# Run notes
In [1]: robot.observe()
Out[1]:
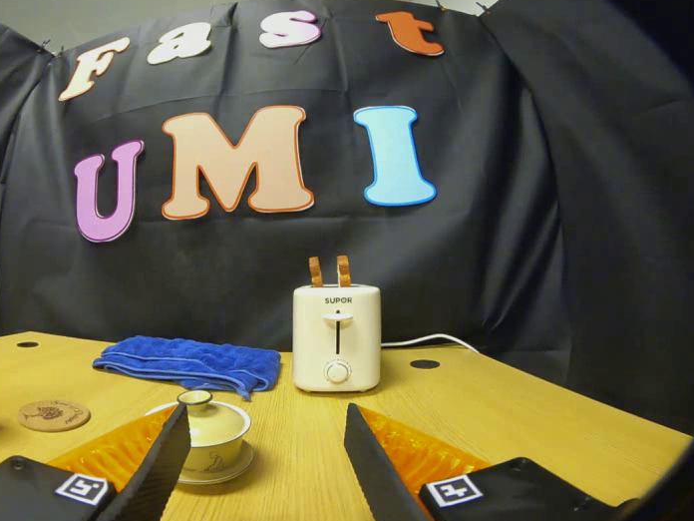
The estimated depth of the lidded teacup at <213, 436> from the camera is 19.2 cm.
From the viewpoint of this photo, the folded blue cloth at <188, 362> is 47.0 cm away.
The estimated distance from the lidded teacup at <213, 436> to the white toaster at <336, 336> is 27.3 cm.
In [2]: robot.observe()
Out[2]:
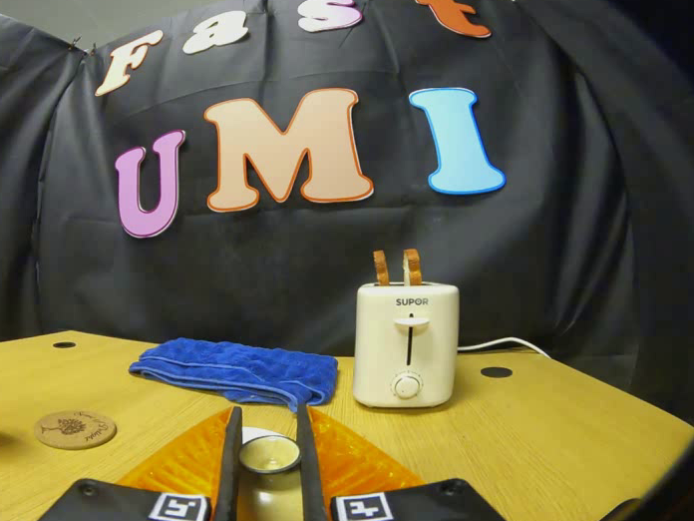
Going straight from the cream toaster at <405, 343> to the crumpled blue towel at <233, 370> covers 26.1 cm.
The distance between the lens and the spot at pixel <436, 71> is 70.0 cm.
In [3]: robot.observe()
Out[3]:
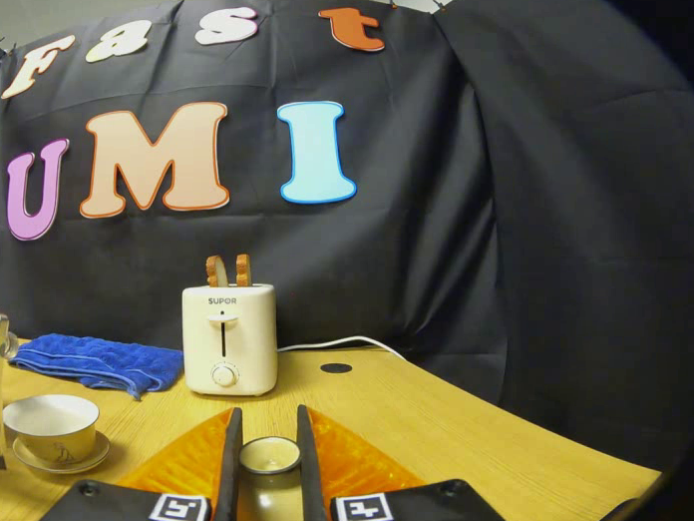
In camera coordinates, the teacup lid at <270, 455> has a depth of 10.6 cm.
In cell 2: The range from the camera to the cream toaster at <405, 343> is 38.0 cm.
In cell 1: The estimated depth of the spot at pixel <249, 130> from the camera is 75.9 cm.
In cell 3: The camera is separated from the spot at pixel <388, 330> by 75.7 cm.
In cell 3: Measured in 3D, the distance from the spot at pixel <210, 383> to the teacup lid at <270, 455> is 34.3 cm.
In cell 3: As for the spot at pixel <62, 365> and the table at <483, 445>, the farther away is the spot at pixel <62, 365>.
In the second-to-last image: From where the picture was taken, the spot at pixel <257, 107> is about 72.1 cm away.
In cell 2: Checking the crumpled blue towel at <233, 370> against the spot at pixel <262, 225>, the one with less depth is the crumpled blue towel at <233, 370>.
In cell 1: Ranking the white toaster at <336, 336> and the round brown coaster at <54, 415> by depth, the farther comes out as the white toaster.
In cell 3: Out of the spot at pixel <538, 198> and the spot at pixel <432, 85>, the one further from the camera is the spot at pixel <432, 85>.
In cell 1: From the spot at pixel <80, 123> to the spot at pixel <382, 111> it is 101.6 cm.
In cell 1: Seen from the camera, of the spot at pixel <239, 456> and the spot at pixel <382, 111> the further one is the spot at pixel <382, 111>.
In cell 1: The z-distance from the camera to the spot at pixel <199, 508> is 15.5 cm.
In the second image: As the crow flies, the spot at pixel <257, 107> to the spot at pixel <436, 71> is 49.4 cm.
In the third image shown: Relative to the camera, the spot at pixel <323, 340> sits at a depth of 74.1 cm.
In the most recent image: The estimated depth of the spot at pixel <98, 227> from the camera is 63.5 cm.
